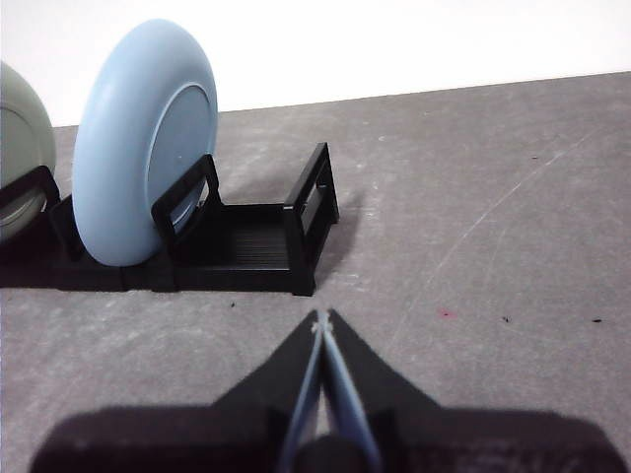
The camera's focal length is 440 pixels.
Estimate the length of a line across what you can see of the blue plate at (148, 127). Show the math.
Actual size ~ 17.6 cm
Edges: (87, 249), (193, 38)
Apparent size = sqrt((193 - 87)**2 + (249 - 38)**2) = 236 px
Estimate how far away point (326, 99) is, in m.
0.791
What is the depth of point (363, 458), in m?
0.077
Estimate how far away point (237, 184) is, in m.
0.542
